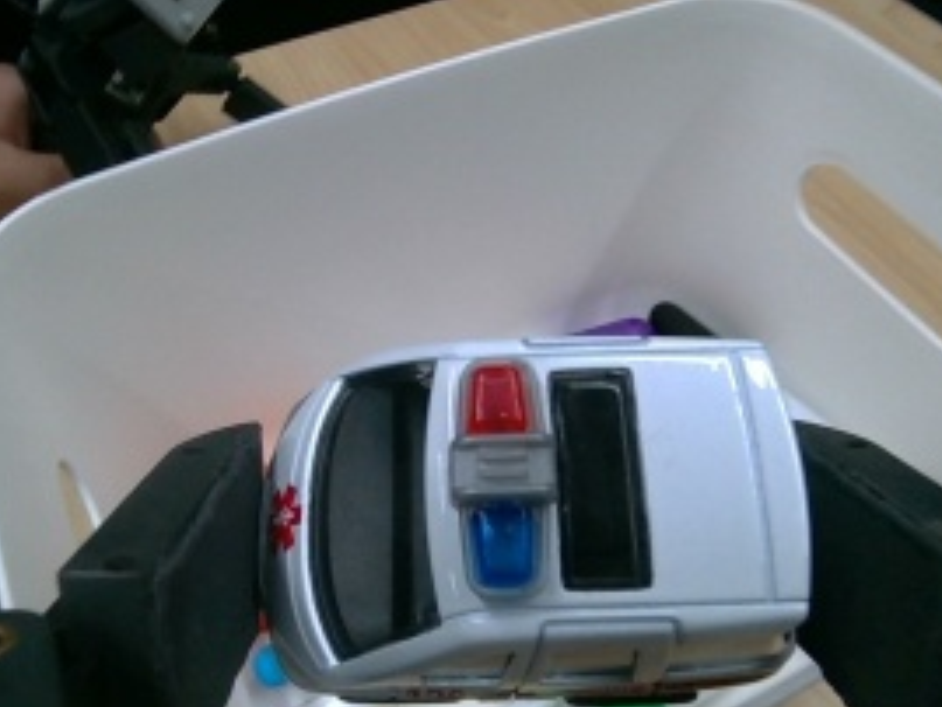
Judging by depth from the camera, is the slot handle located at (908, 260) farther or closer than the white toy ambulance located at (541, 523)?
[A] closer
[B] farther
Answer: B
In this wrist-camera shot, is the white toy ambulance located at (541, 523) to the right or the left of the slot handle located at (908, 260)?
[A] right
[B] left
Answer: B
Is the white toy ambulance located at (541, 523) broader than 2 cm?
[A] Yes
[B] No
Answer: A
